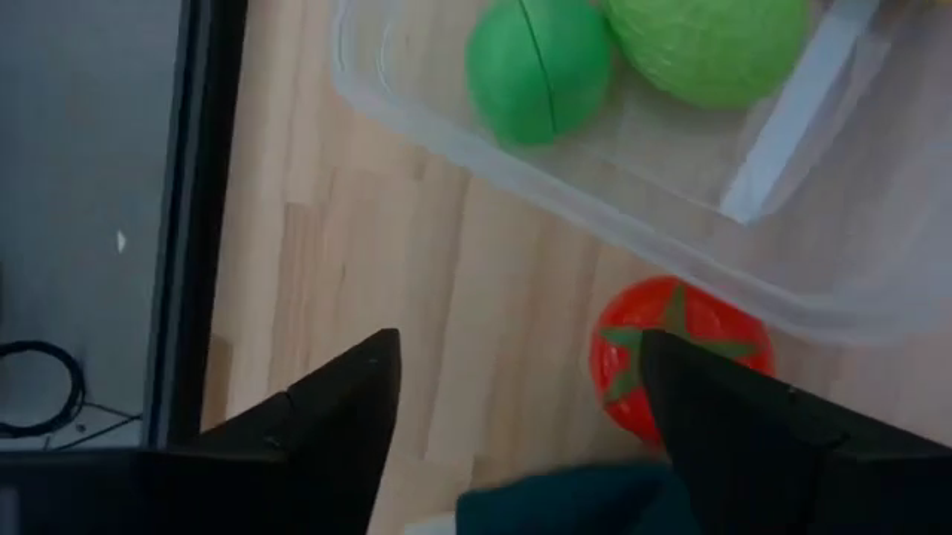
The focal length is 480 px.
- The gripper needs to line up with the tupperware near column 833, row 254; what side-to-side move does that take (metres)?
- That's 0.105 m to the right.
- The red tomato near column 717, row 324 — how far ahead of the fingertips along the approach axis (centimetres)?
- About 1.9 cm along the axis.
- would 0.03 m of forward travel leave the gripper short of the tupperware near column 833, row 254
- Yes
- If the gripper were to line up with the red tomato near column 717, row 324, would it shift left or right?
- Right, that's it.
